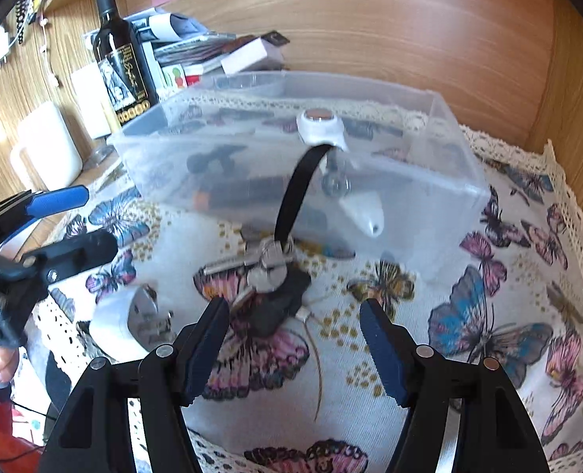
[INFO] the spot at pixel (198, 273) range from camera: 15.0 cm
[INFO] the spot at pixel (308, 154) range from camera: 10.0 cm
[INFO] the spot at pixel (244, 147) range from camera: 11.4 cm
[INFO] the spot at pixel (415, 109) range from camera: 19.2 cm
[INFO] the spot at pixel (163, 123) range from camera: 19.7 cm
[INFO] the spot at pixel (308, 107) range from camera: 29.3 cm
